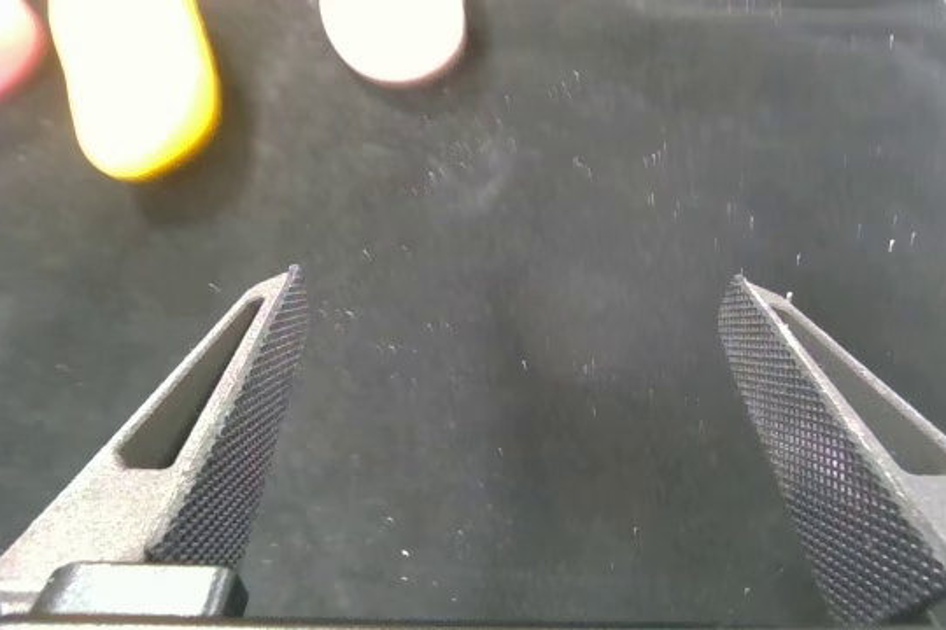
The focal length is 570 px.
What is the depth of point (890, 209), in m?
0.243
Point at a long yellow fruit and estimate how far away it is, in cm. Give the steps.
Position in the image: (130, 42)
Edge pixels: (68, 96), (213, 61)
Span in the image = √((213 - 68)² + (96 - 61)²) = 149 px
Physical span ≈ 6.4 cm
Distance = focal length · physical span / span in the image = 570 · 6.4 / 149 = 24.5 cm
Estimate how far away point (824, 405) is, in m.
0.092
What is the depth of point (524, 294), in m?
0.230
